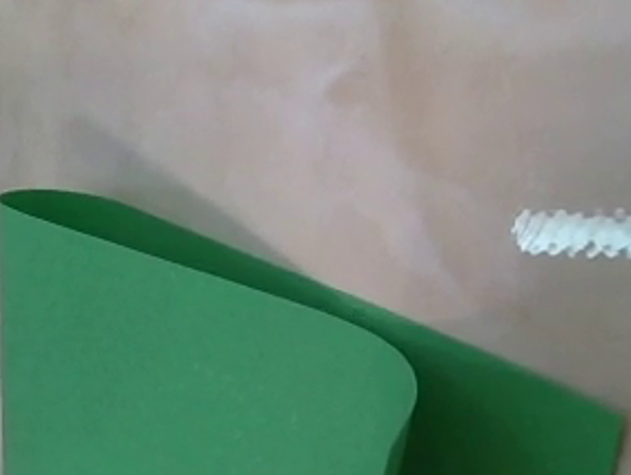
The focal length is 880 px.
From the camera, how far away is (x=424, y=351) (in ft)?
0.286

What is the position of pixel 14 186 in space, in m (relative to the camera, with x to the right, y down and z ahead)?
(-0.050, -0.008, 0.151)

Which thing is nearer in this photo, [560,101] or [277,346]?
[560,101]

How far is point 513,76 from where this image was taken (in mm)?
78

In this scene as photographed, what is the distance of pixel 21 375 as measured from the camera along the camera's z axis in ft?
0.476

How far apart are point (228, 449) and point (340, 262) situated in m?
0.032

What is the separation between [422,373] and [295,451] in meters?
0.023

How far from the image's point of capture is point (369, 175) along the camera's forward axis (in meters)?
0.091

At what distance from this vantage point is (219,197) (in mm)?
110

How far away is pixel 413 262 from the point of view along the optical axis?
0.088m

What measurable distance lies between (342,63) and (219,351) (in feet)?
0.128

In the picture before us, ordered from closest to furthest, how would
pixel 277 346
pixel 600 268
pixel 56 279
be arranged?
pixel 600 268 → pixel 277 346 → pixel 56 279

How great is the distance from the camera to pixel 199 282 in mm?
111

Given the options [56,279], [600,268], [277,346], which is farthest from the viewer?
[56,279]

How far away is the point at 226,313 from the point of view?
10.8cm

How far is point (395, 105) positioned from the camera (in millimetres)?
88

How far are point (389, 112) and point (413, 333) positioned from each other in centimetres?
2.2

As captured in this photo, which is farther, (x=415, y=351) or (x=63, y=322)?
(x=63, y=322)

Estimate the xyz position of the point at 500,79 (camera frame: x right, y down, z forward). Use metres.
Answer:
(0.016, -0.014, 0.079)

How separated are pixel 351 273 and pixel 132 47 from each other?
0.157ft

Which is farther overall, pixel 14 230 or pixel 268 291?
pixel 14 230

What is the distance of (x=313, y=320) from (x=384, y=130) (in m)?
0.023

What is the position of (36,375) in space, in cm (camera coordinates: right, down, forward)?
(-4.5, 2.2, 14.2)
